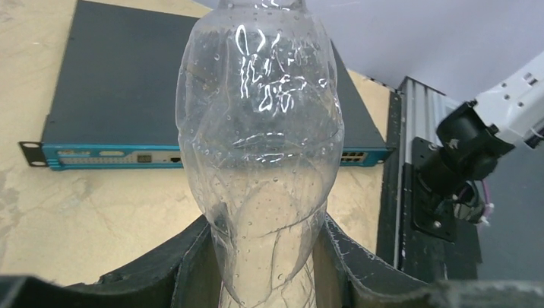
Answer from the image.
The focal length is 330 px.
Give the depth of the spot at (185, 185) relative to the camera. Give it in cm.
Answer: 41 centimeters.
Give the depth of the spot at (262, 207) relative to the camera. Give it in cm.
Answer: 10 centimeters.
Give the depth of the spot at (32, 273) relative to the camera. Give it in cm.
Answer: 31 centimeters.
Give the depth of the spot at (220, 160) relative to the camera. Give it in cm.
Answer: 9 centimeters.
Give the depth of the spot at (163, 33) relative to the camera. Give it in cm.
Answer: 52 centimeters.
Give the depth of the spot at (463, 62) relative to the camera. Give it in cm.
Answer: 66 centimeters.
